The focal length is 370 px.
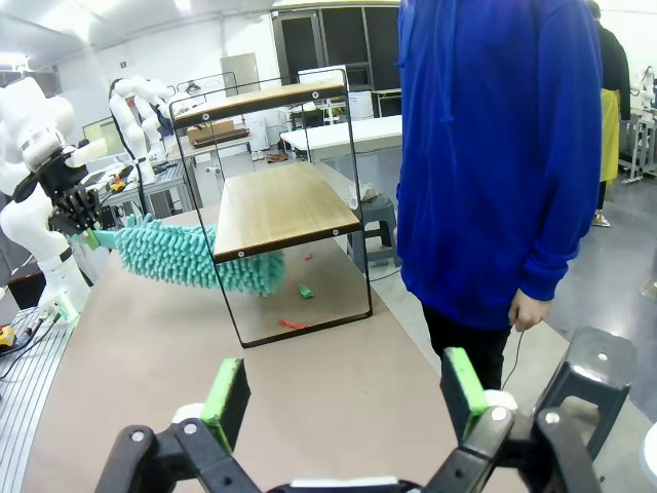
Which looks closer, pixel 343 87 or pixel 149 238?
pixel 343 87

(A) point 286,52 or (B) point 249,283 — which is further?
(A) point 286,52

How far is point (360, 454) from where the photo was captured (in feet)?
1.184

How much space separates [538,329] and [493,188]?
1362 mm

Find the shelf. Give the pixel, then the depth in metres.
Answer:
[282,205], 0.591 metres

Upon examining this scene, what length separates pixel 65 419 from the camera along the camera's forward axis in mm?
421

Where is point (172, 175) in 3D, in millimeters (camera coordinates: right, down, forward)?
(-1075, -551, 2342)

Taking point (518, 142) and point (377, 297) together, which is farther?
point (377, 297)

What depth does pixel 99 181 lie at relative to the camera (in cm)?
233.0

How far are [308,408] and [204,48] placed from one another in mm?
6230

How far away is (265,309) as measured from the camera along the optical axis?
0.623 meters

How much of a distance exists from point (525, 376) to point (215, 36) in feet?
20.370

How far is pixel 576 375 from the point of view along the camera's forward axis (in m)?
0.843

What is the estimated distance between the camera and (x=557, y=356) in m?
1.388

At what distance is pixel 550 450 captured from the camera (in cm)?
7.7

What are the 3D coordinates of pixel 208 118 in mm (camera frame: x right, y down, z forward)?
(-139, -157, 389)

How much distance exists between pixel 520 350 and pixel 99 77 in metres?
6.131

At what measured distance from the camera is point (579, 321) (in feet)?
5.256

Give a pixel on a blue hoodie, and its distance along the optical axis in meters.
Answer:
(493, 154), 0.509 meters
